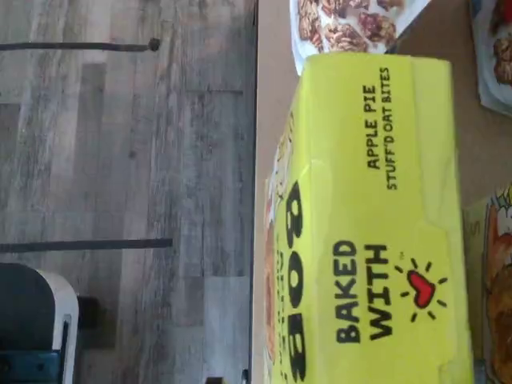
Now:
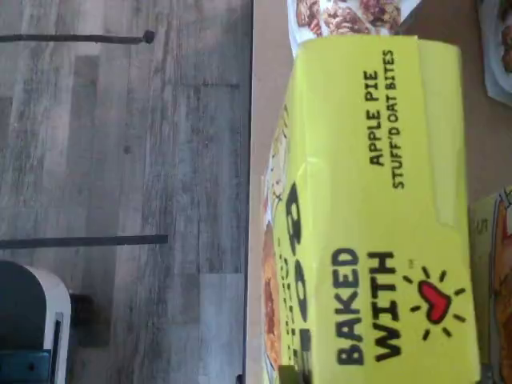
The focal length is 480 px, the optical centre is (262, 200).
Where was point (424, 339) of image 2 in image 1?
[412, 321]
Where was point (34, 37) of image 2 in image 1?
[42, 45]
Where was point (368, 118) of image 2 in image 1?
[366, 126]
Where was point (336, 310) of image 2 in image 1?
[336, 295]
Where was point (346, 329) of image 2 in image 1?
[344, 311]
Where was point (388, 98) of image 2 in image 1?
[384, 109]
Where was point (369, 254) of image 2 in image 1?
[365, 246]
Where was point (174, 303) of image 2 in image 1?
[179, 306]
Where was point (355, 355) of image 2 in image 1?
[352, 334]
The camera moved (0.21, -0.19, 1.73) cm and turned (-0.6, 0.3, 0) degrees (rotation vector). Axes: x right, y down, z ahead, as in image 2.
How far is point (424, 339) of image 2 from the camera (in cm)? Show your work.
Same point in image 1: (412, 321)
Lens distortion: small
With the camera's turn undone = (412, 321) rotated by (0.6, -0.3, 0) degrees = (409, 315)
Shift in y = 315 − 339 = -24 px
Pixels from centre = 315 − 200 = 115 px
Depth = (focal length × move down − pixels from centre × move ahead) / shift = (480 × (-0.19) − 115 × 1.73) / (-24) = (-91.2 − 198.95) / (-24) = -290.15 / (-24) = 12.1 cm
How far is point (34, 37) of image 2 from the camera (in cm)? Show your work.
Same point in image 1: (42, 45)
Lens distortion: small
With the camera's turn undone = (42, 45) rotated by (0.6, -0.3, 0) degrees = (38, 39)
Shift in x = 38 − 34 = 4 px, too small to triangulate
Estimated depth ≈ 110.5 cm
